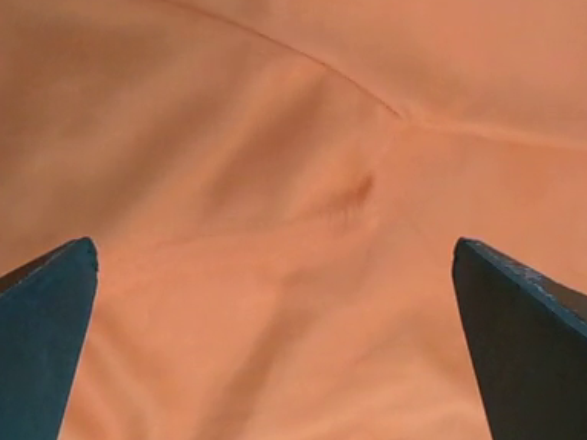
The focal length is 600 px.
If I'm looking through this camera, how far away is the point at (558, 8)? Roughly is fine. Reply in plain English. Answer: Its depth is about 10 inches.
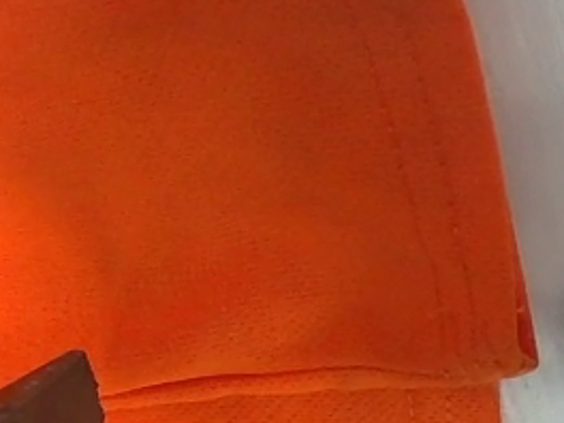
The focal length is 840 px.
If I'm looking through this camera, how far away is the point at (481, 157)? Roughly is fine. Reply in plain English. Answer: Its depth is about 5 inches.
